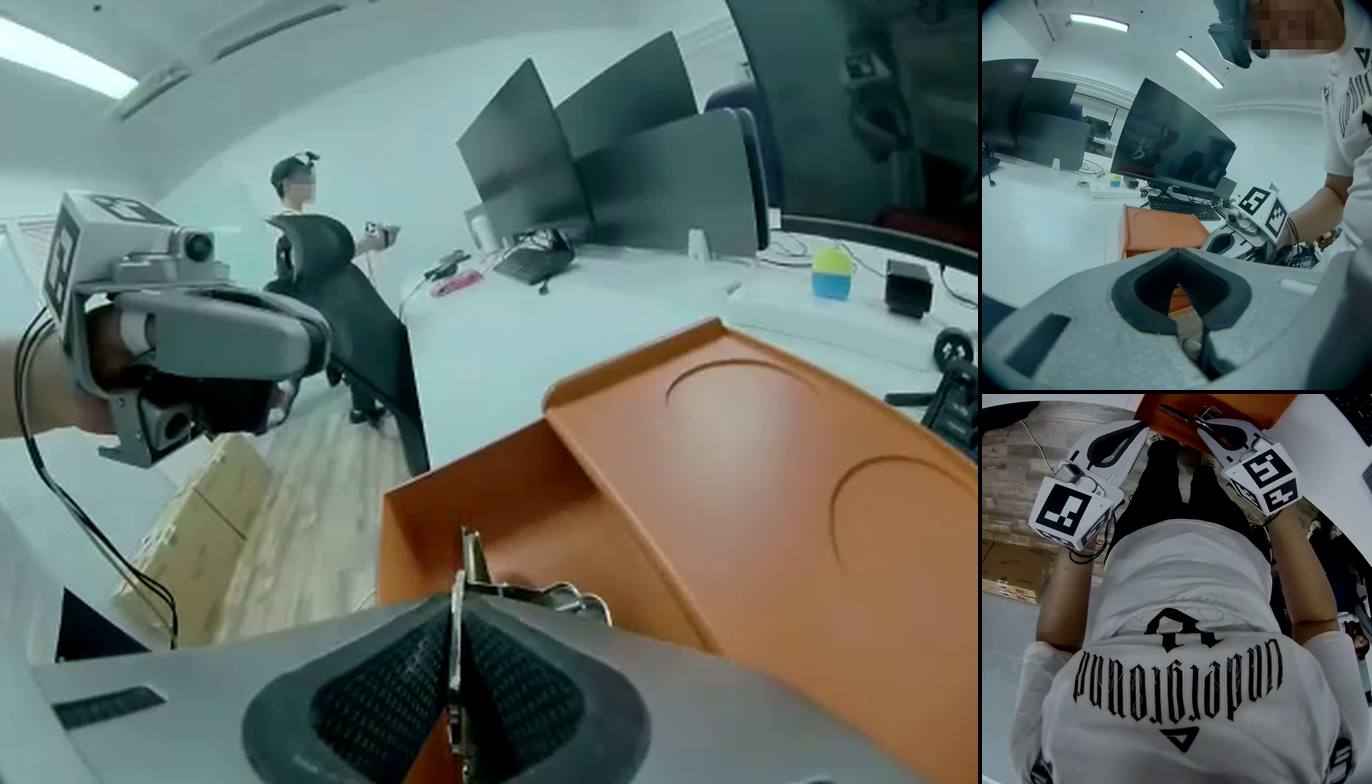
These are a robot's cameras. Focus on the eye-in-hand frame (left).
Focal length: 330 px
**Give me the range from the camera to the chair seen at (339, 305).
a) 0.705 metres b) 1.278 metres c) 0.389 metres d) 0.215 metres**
a

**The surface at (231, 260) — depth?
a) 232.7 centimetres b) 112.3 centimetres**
a

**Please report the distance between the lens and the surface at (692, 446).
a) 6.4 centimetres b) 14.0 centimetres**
b

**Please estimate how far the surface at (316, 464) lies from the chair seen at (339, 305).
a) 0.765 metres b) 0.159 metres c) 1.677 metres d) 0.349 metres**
c

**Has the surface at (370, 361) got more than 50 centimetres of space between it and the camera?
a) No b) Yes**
b

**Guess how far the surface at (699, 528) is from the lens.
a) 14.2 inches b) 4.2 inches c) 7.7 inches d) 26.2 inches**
b

